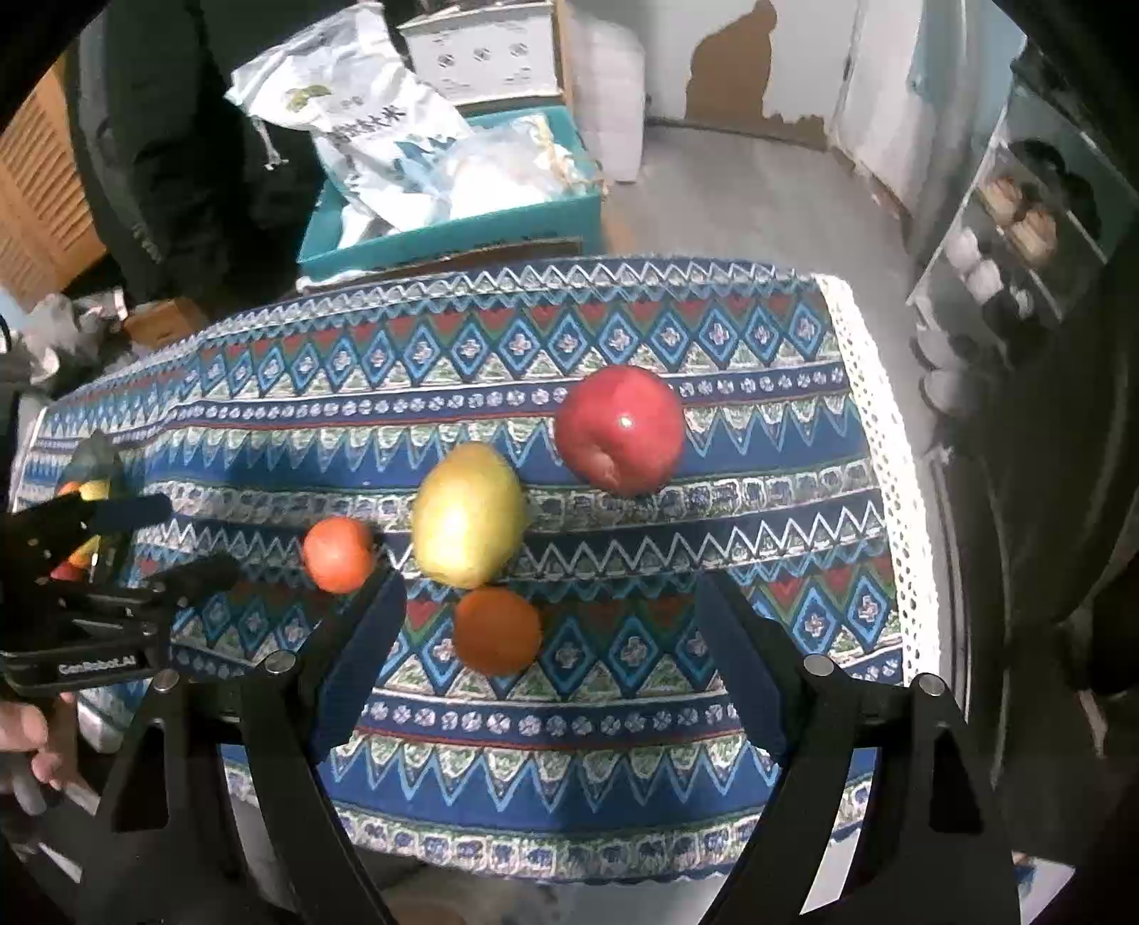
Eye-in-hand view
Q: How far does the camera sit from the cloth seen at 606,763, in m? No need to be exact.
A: 0.19 m
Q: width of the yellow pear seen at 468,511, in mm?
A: 70 mm
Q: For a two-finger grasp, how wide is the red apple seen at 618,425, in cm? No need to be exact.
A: 7 cm
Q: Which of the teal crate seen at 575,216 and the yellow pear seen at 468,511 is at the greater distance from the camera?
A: the teal crate
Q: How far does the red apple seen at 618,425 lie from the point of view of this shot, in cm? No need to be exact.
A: 22 cm
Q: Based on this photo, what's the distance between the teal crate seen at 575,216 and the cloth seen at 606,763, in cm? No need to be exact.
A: 48 cm
